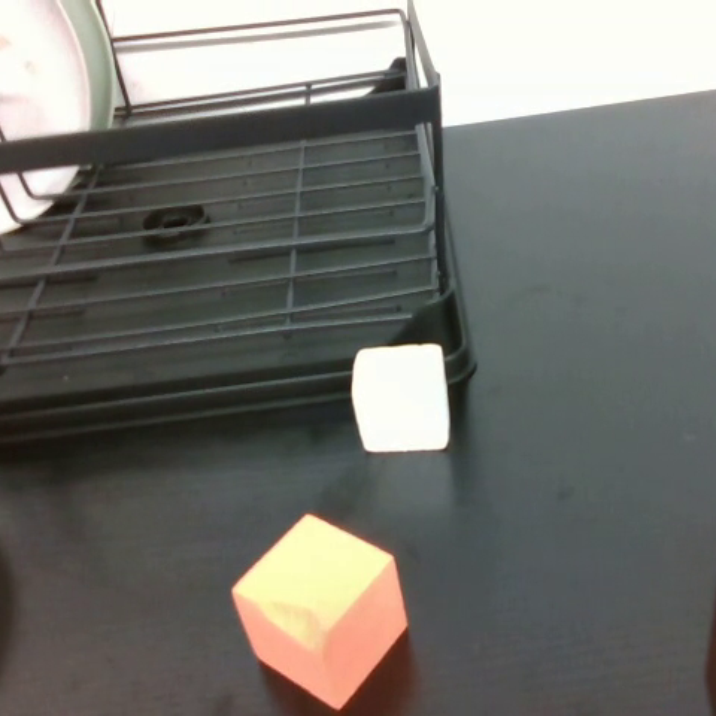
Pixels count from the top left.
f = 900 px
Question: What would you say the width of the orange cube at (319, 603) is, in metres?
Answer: Roughly 0.050 metres.

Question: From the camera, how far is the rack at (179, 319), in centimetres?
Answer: Roughly 43.6 centimetres.

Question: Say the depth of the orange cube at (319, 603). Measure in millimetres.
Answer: Roughly 270 millimetres.

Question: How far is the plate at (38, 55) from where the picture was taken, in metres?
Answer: Roughly 0.477 metres.

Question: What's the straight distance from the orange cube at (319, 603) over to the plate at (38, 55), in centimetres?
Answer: Roughly 35.7 centimetres.

